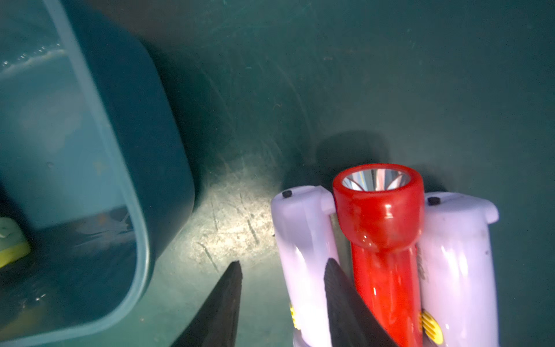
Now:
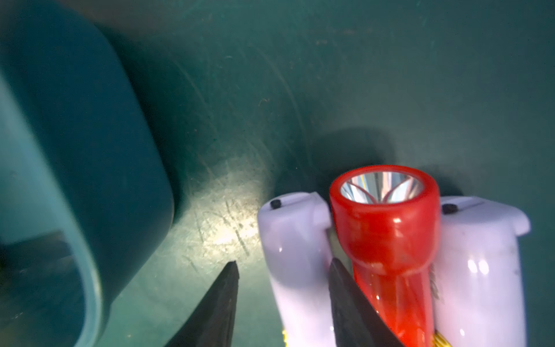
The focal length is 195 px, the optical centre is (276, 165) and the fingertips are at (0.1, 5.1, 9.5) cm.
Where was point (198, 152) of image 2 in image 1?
[217, 149]
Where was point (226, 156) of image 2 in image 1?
[242, 153]
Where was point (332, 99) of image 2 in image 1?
[336, 107]
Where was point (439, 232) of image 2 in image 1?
[423, 218]
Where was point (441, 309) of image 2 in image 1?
[426, 287]
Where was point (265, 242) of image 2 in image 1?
[277, 226]
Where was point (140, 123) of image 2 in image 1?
[170, 121]
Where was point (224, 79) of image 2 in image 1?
[243, 86]
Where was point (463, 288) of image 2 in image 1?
[444, 267]
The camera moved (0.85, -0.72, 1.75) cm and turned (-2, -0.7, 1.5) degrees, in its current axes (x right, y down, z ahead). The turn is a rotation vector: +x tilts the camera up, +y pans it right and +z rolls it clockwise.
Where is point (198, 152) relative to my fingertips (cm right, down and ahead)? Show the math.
Same point in image 1: (217, 149)
Lens distortion: small
Without the rotation = (217, 149) rotated by (2, 0.7, -1.5) degrees = (219, 144)
Parallax in x = 219 - 198 = 21 px
Pixels from centre = 219 - 276 = -57 px
Depth = (focal length × move right - pixels from centre × move ahead) / parallax = (195 × 0.85 - (-57) × 1.75) / 21 = (165.75 - (-99.75)) / 21 = 265.5 / 21 = 12.6 cm
Right of the camera = (x - centre x) × depth / focal length = (198 - 276) × 12.6 / 195 = -5.0 cm
Down from the camera = (y - centre y) × depth / focal length = (152 - 165) × 12.6 / 195 = -0.8 cm
From the fingertips = (right, down, depth) - fingertips = (-5.0, -0.8, 12.6) - (0.1, 5.1, 9.5) = (-5.1, -5.9, 3.1) cm
Would the fingertips close on that exact spot? no
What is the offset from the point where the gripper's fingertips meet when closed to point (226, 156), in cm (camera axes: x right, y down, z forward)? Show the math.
Same point in image 1: (242, 153)
Lens distortion: small
Without the rotation = (242, 153) rotated by (2, 0.7, -1.5) degrees = (244, 147)
Parallax in x = 244 - 226 = 18 px
Pixels from centre = 244 - 276 = -32 px
Depth = (focal length × move right - pixels from centre × move ahead) / parallax = (195 × 0.85 - (-32) × 1.75) / 18 = (165.75 - (-56)) / 18 = 221.75 / 18 = 12.3 cm
Right of the camera = (x - centre x) × depth / focal length = (226 - 276) × 12.3 / 195 = -3.2 cm
Down from the camera = (y - centre y) × depth / focal length = (156 - 165) × 12.3 / 195 = -0.6 cm
From the fingertips = (right, down, depth) - fingertips = (-3.2, -0.6, 12.3) - (0.1, 5.1, 9.5) = (-3.3, -5.7, 2.8) cm
Would the fingertips close on that exact spot? no
